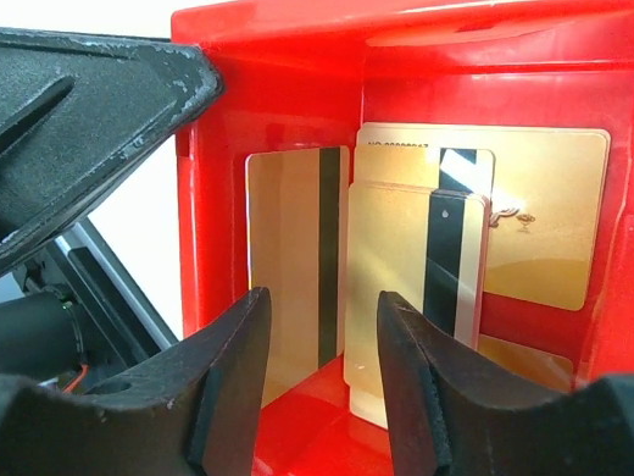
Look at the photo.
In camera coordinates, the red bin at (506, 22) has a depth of 0.09 m.
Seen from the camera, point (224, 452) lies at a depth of 0.09 m.
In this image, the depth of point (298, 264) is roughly 0.18 m.
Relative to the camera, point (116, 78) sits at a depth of 0.13 m.
